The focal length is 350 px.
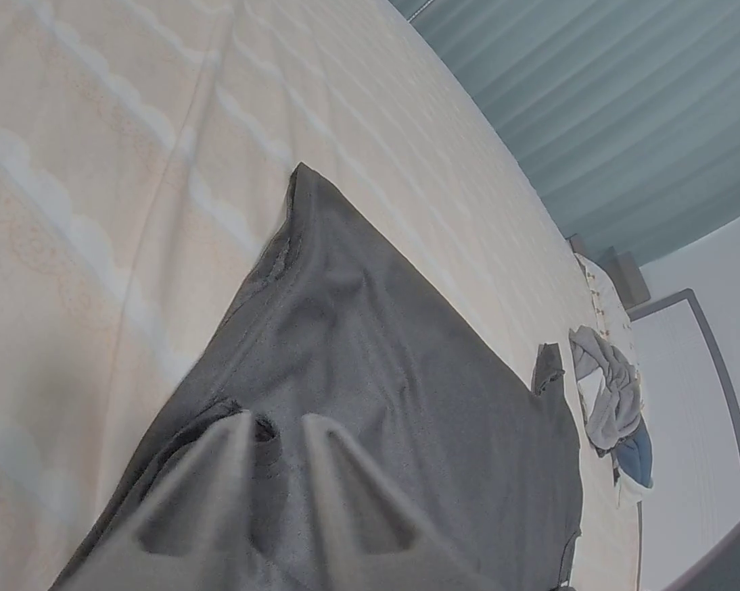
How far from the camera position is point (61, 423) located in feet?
0.288

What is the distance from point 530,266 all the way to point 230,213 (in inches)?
25.32

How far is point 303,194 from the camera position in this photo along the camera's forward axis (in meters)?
0.212

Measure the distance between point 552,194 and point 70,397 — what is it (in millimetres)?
1888

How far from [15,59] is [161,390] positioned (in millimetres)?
184

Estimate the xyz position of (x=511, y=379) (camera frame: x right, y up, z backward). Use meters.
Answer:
(0.155, -0.093, -0.387)

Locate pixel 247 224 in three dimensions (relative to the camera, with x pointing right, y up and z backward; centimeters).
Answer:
(-6.7, 3.9, -18.5)

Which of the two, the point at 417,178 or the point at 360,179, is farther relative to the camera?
the point at 417,178

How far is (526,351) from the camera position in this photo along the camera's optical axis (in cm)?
48.2

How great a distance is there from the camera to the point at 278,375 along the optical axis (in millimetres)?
162

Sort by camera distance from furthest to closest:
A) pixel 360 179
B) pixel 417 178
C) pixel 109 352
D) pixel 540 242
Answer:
1. pixel 540 242
2. pixel 417 178
3. pixel 360 179
4. pixel 109 352

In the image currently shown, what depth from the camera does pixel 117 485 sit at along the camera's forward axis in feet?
0.318

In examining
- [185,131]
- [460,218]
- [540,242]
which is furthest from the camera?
[540,242]

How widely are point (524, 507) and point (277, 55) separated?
504 millimetres

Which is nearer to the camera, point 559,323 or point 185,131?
point 185,131

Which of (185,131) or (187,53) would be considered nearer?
(185,131)

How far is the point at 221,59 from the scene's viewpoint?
21.0cm

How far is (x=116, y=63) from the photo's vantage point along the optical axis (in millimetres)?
139

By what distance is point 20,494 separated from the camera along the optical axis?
0.070 m

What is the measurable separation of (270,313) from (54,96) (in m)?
0.157

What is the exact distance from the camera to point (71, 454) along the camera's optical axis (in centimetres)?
8.7

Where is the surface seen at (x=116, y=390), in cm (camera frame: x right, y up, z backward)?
(-9.1, -3.9, -10.7)

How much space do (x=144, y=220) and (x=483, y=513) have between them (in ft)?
1.025
